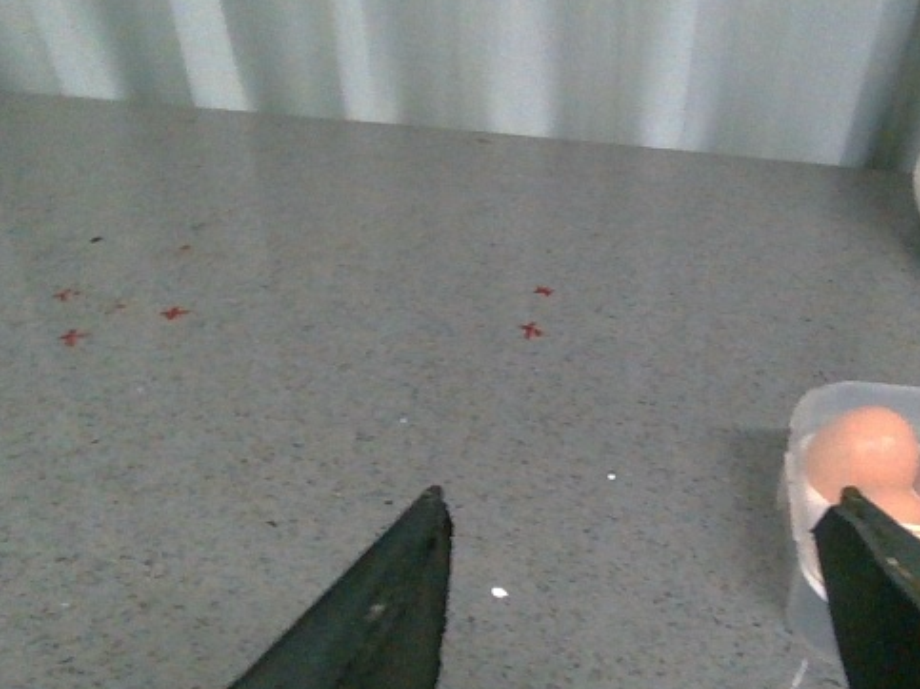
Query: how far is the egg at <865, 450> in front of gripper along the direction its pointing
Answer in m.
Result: 0.156
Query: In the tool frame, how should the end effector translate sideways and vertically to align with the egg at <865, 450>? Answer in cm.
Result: 10.7 to the right; 10.7 down
